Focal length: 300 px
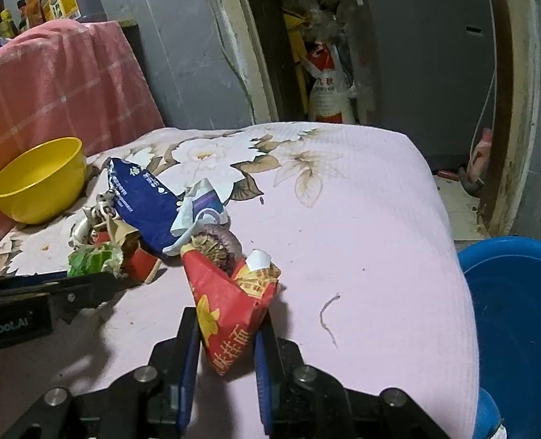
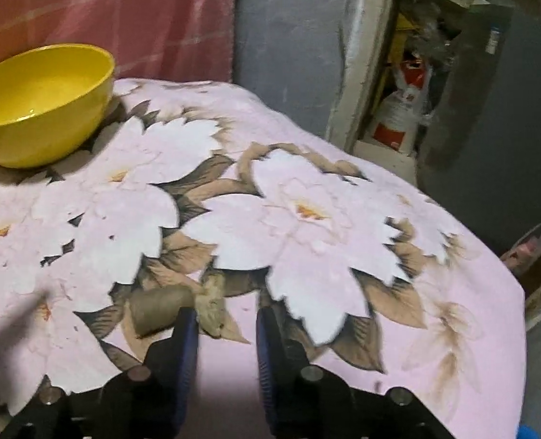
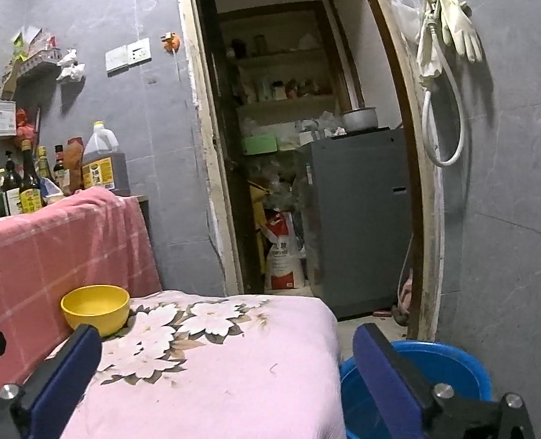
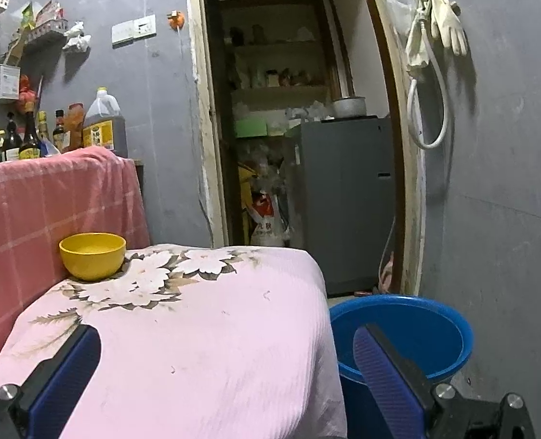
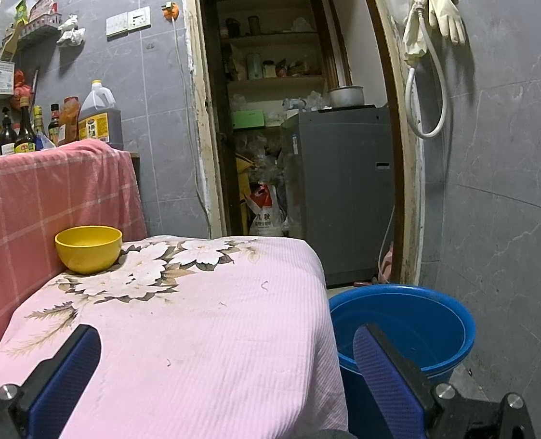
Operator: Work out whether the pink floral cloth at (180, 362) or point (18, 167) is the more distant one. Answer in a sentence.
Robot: Point (18, 167) is more distant.
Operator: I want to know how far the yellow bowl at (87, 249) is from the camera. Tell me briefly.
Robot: Close to 44.1 centimeters.
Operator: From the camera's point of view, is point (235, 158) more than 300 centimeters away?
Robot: no
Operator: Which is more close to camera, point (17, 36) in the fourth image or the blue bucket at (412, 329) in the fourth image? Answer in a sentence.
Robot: Pretty sure it's the blue bucket at (412, 329) in the fourth image.
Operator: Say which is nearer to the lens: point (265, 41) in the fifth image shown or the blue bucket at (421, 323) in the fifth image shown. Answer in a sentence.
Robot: The blue bucket at (421, 323) in the fifth image shown is the nearer one.
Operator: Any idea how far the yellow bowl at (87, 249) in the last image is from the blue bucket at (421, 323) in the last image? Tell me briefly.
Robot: roughly 63.0 centimeters
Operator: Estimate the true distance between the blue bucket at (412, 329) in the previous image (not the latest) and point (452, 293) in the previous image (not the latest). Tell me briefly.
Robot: Approximately 55.7 centimeters.
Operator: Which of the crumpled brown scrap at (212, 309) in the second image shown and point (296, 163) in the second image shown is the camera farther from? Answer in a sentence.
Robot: Point (296, 163) in the second image shown is the more distant one.
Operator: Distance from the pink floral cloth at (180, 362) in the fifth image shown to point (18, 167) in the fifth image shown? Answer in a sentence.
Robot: They're about 41.4 centimeters apart.
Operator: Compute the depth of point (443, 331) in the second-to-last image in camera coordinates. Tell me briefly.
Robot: Maybe 44.0 centimeters.
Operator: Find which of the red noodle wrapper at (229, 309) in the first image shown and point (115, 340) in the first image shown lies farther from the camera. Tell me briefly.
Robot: Point (115, 340) in the first image shown, by depth.
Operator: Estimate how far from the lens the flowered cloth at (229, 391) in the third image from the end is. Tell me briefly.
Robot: Approximately 30.4 centimeters.
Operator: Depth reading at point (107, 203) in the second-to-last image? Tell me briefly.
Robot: Estimated at 64.6 centimeters.
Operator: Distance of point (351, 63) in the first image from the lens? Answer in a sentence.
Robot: I'd say 126.0 centimeters.
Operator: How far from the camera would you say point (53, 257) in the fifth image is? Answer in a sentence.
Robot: That's 45.4 centimeters.
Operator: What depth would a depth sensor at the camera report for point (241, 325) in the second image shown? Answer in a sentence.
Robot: The camera is 12.2 centimeters from point (241, 325) in the second image shown.
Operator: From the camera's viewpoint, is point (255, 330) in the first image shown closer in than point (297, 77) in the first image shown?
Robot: yes
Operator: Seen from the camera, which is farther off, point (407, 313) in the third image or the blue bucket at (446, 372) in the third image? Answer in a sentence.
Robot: Point (407, 313) in the third image is further.
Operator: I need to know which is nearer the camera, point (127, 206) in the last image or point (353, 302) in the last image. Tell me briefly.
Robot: Closer: point (353, 302) in the last image
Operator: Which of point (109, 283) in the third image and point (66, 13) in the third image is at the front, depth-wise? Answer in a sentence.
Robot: Point (109, 283) in the third image is closer to the camera.
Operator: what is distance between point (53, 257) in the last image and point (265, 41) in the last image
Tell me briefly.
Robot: Around 216.9 centimeters.
